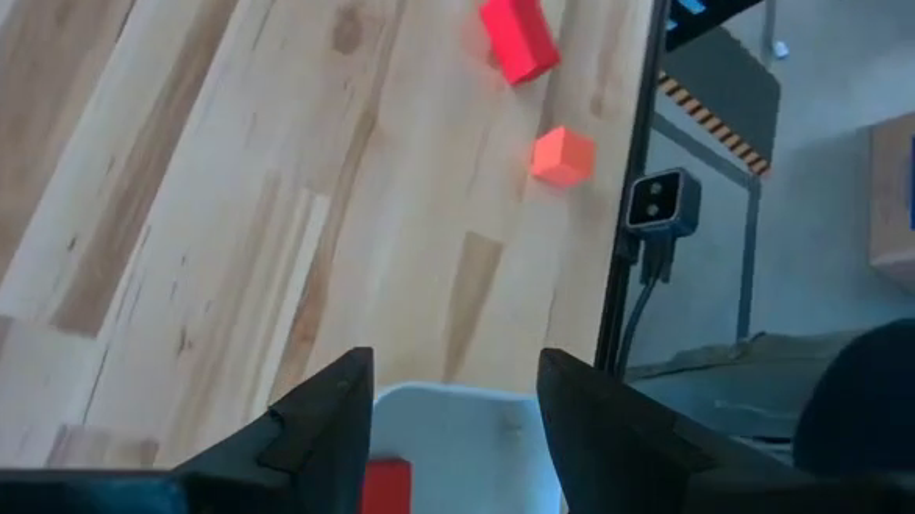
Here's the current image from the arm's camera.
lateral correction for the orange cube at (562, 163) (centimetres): right 9.0
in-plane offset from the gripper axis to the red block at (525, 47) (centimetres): right 6.4 and up 9.2
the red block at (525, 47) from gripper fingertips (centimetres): 31.3
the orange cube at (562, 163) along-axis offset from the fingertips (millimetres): 266
